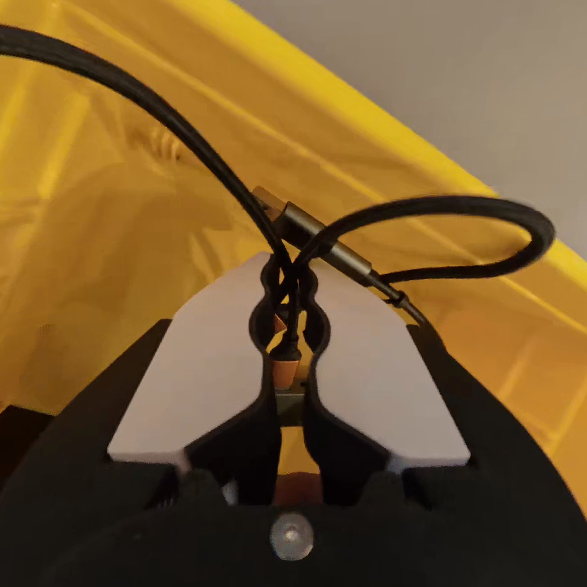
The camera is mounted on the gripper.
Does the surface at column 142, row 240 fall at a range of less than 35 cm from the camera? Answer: yes
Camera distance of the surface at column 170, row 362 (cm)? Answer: 8.1 cm
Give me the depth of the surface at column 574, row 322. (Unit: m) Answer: 0.129 m
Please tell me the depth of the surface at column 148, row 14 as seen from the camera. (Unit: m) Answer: 0.072 m
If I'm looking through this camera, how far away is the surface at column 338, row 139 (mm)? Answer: 87 mm
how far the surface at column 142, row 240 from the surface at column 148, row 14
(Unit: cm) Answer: 9.8 cm
